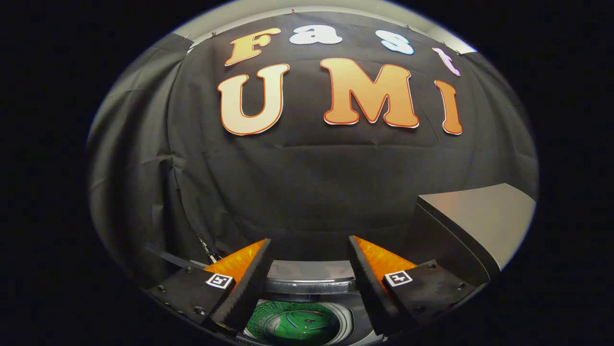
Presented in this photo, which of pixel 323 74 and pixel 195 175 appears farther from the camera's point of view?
pixel 195 175

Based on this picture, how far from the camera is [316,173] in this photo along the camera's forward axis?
57.0 cm

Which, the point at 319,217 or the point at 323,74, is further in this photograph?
the point at 319,217

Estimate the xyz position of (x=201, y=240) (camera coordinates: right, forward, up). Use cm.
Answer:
(-60.2, 64.4, -38.7)

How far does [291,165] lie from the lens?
0.571 metres

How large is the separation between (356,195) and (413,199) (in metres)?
0.265

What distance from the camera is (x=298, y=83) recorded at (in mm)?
477

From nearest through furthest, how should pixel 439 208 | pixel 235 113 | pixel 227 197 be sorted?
pixel 439 208
pixel 235 113
pixel 227 197

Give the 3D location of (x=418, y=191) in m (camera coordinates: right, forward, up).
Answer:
(0.449, 0.551, -0.056)

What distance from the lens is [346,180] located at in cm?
56.7

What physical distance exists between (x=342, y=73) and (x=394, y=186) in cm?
53.7

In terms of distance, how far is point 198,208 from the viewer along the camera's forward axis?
618 millimetres

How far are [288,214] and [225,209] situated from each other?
334 mm

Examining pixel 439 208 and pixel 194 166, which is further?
pixel 194 166

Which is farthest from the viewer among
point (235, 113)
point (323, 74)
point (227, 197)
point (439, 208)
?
point (227, 197)

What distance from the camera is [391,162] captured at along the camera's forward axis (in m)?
0.531

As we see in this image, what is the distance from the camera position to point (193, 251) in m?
0.603

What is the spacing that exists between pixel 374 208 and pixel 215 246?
84.4 cm

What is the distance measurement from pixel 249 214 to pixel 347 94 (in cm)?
69.4

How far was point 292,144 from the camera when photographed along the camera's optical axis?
0.548 m

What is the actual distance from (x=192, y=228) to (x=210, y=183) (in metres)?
0.312

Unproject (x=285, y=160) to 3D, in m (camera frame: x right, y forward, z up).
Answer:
(-0.094, 0.567, 0.080)

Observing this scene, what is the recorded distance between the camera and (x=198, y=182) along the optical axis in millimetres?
611
